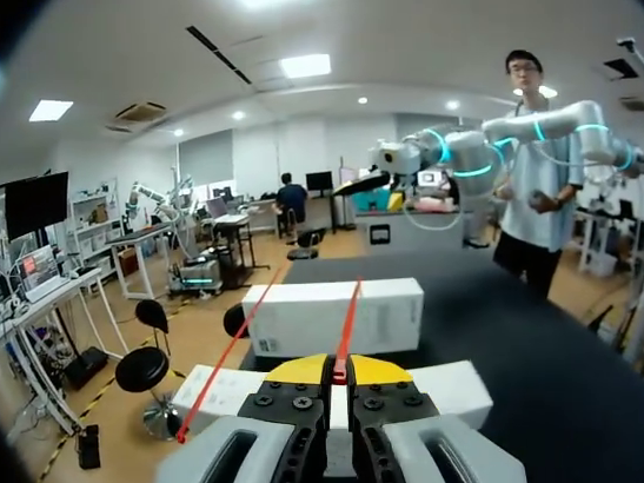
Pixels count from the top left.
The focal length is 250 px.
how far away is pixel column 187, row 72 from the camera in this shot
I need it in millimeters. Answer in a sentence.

The camera is separated from pixel column 187, row 72 by 2168mm.

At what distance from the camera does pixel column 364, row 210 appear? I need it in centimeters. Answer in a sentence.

Measured from the camera, pixel column 364, row 210 is 204.6cm away.

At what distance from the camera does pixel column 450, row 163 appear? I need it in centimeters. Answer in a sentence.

The depth of pixel column 450, row 163 is 55.3cm.

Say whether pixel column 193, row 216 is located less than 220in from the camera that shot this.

Yes

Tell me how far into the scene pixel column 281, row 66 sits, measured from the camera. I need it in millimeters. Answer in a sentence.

Pixel column 281, row 66 lies at roughly 2628mm from the camera.

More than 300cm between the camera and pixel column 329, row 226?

Yes

